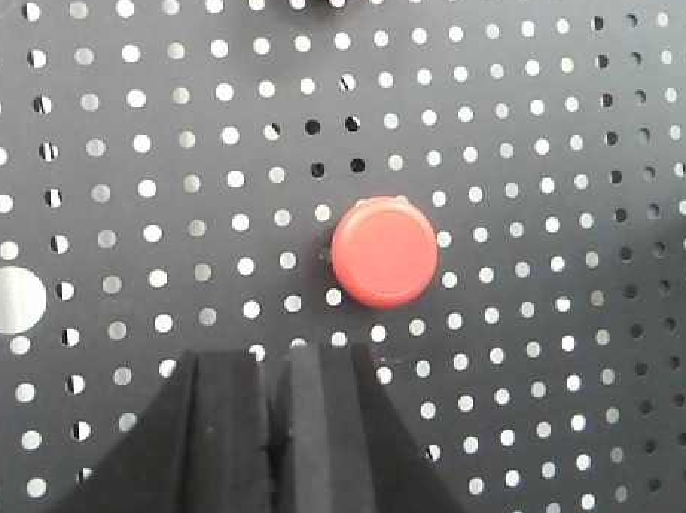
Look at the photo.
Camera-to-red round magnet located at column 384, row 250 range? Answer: approximately 255 mm
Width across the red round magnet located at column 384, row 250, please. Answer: approximately 38 mm
